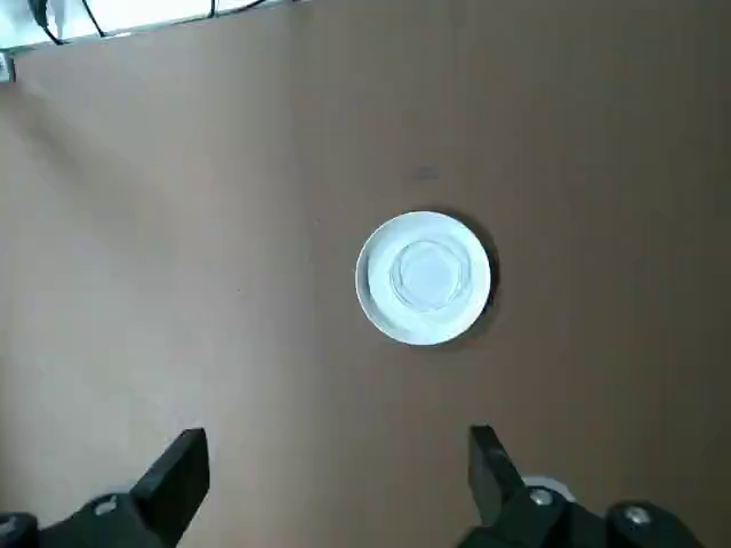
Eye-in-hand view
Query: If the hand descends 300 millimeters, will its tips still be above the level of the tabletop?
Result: yes
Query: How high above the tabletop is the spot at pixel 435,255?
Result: 0 millimeters
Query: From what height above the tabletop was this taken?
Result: 628 millimeters
